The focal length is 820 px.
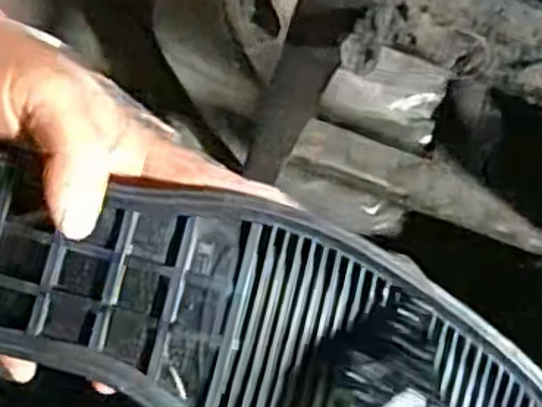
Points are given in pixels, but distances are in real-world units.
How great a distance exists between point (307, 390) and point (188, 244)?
0.228 ft

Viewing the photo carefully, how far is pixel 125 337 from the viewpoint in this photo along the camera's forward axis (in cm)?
30.7

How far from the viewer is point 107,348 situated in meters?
0.306

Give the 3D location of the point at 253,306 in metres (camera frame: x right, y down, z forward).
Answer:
(-0.007, 0.038, 0.311)

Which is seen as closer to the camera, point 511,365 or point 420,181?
point 511,365

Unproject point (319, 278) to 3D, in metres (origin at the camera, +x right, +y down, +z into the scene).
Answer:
(0.018, 0.028, 0.311)

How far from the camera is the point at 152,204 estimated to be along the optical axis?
30.3 cm

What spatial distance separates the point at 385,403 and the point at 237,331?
60 millimetres

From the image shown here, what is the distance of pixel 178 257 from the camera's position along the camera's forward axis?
0.310 metres

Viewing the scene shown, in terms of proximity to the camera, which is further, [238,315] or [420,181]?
[420,181]

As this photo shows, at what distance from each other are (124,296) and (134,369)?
0.088 feet

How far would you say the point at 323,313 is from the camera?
312mm

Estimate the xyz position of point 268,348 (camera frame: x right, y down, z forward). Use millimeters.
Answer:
(-1, 54, 312)

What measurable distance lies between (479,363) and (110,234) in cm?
14.8

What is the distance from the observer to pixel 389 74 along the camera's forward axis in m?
0.692

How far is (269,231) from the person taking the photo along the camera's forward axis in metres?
0.307

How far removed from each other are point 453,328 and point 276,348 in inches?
2.66

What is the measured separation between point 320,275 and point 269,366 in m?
0.039

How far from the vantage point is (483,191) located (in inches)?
20.45

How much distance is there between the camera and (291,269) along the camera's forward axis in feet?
1.019

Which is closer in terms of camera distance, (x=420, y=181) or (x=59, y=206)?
(x=59, y=206)
